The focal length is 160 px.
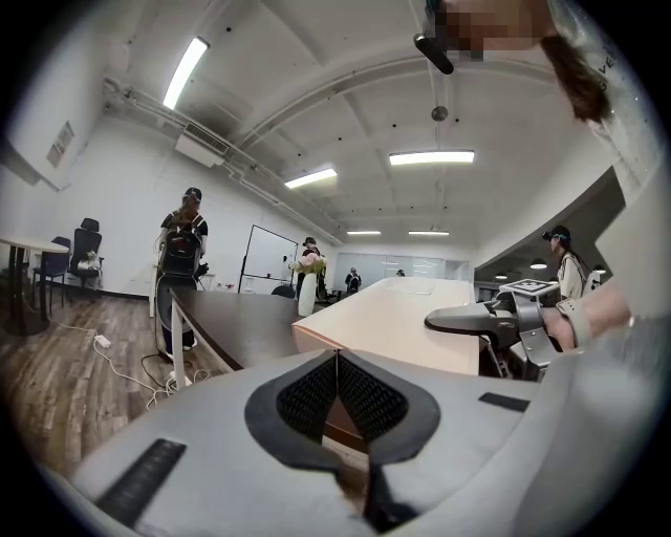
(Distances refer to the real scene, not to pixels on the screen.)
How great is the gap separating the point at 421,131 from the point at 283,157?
301.0 cm

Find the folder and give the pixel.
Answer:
(394, 314)

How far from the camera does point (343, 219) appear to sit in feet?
20.21

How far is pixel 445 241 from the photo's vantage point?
5134 mm

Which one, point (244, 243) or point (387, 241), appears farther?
point (387, 241)

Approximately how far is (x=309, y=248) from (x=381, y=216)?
11.456 feet

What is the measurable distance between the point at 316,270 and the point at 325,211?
5.48m

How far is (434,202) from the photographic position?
416.7 cm

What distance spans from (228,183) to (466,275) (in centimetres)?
752.7

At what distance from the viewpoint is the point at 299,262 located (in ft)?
2.56

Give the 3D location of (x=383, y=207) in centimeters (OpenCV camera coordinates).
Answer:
(160.9, -214.5, 515.1)

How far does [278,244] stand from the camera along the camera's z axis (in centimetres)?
312.5

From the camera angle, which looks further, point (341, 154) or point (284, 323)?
point (341, 154)

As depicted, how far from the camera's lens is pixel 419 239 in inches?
218.94

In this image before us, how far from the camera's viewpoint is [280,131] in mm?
2453

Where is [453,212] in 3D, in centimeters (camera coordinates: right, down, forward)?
(376.6, -183.8, 428.7)

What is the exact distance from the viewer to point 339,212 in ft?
19.93

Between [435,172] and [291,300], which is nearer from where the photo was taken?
[291,300]
